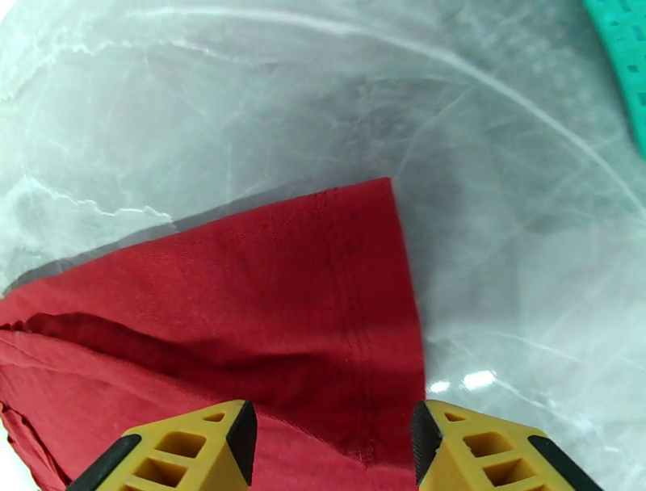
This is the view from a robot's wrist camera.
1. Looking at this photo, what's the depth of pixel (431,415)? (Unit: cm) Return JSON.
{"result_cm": 7.7}
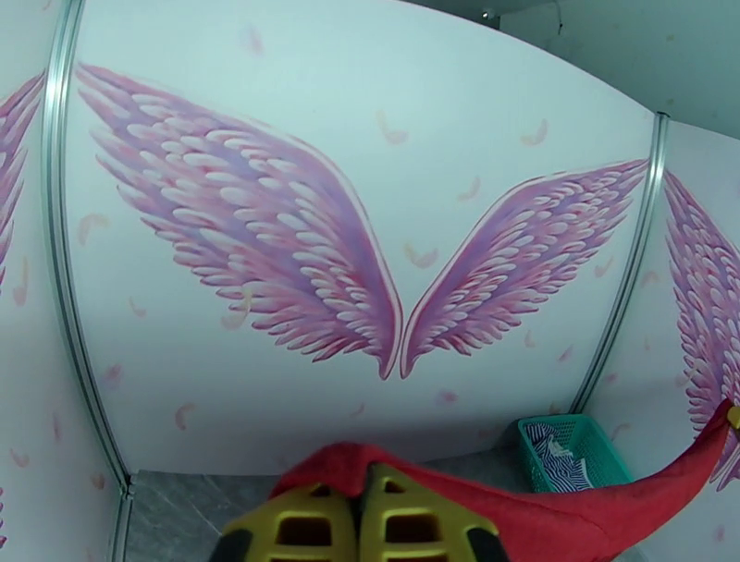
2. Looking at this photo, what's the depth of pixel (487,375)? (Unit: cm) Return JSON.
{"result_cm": 80.8}
